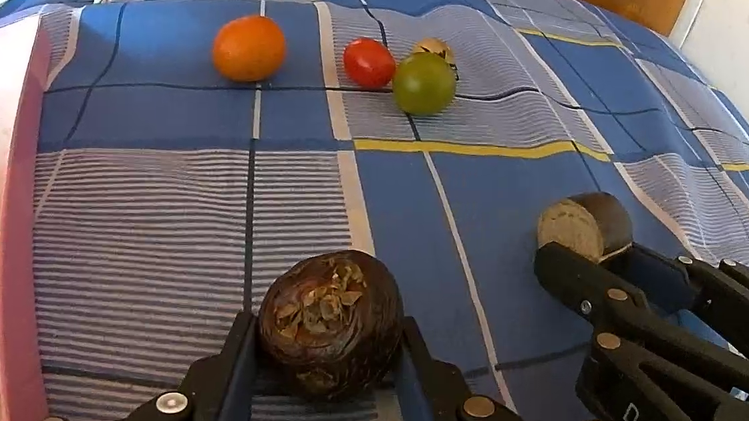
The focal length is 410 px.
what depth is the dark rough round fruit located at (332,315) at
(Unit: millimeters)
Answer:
Estimated at 101 mm.
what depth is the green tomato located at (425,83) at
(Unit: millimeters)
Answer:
Estimated at 187 mm.
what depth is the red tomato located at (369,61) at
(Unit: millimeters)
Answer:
Estimated at 203 mm.
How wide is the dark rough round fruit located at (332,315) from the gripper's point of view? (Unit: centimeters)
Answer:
I'd estimate 3.8 cm.
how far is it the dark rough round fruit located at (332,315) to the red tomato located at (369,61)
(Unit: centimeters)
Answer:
Approximately 14.9 cm.
